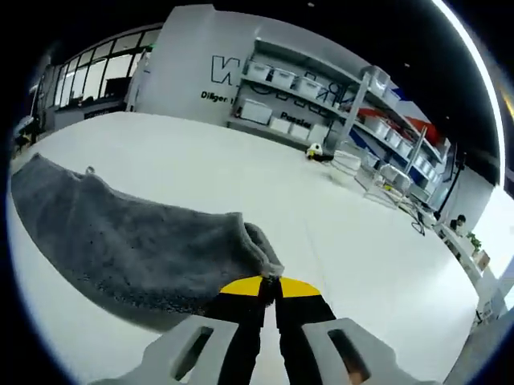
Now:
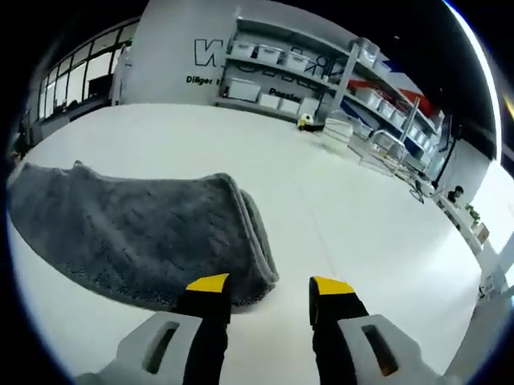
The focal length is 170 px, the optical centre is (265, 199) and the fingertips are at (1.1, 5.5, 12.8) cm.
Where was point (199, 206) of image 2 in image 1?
[210, 239]
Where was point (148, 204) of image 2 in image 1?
[160, 229]
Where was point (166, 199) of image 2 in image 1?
[178, 227]
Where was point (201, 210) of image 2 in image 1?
[212, 244]
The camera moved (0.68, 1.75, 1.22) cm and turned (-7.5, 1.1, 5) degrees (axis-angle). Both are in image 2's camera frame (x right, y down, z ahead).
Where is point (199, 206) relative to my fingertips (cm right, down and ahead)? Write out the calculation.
In image 1: (210, 239)
Lens distortion: too large to triangulate
Estimated depth ≈ 18.0 cm
Right of the camera ≈ -7.4 cm
Down from the camera ≈ 0.8 cm
From the fingertips = (right, down, depth) − fingertips = (-7.4, 0.8, 18.0) − (1.1, 5.5, 12.8) = (-8.5, -4.7, 5.2) cm
Would closing now pinch that exact spot? no
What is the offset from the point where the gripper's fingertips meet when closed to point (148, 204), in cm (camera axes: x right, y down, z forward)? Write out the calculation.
In image 1: (160, 229)
Lens distortion: too large to triangulate
Estimated depth ≈ 16.2 cm
Right of the camera ≈ -13.6 cm
Down from the camera ≈ 0.5 cm
From the fingertips = (right, down, depth) − fingertips = (-13.6, 0.5, 16.2) − (1.1, 5.5, 12.8) = (-14.7, -5.0, 3.4) cm
Would closing now pinch that exact spot? no
